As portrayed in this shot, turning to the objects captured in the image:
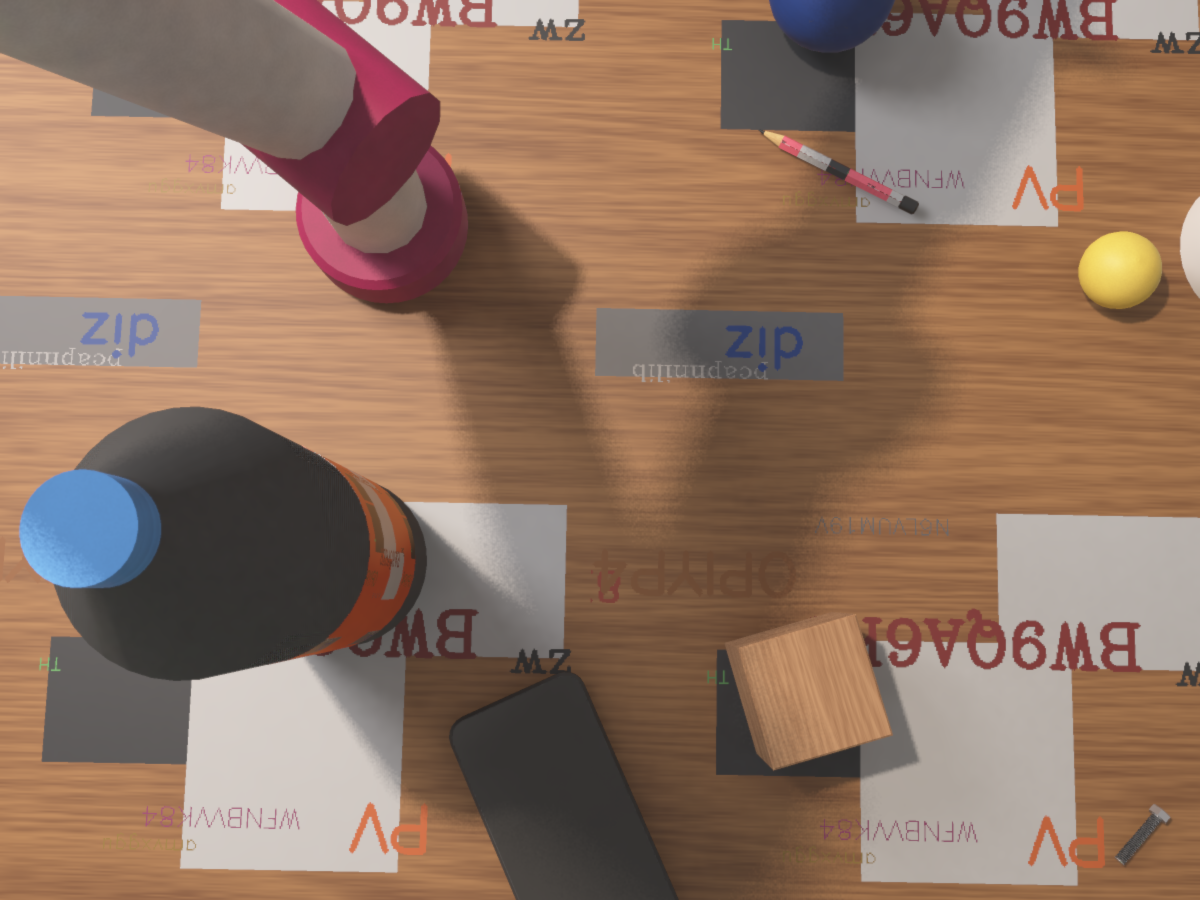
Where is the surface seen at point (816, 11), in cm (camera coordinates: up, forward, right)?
(22.1, 58.6, 10.9)

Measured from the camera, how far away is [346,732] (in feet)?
1.94

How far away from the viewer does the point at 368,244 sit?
57.3 centimetres

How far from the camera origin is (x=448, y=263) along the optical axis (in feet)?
1.98

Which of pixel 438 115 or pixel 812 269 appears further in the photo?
pixel 812 269

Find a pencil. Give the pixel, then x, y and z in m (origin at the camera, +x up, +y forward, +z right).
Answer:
[843,172], at (0.149, 0.623, 0.131)

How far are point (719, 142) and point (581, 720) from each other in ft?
1.04

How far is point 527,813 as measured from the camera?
0.58 m

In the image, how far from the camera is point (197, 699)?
0.59 meters

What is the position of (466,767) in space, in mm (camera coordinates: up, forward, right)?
(-159, 583, -67)

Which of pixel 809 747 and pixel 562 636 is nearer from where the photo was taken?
pixel 809 747

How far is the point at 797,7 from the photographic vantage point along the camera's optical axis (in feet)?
1.94

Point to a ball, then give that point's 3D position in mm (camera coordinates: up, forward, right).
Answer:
(1120, 270), at (91, 586, 263)

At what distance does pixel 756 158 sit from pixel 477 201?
0.15m

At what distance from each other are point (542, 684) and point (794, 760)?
132mm

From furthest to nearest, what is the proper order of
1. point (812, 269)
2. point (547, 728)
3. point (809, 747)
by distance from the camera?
1. point (812, 269)
2. point (547, 728)
3. point (809, 747)

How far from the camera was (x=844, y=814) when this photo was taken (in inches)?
23.18

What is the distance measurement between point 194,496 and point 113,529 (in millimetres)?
37

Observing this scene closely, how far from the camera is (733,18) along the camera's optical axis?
64.1 cm
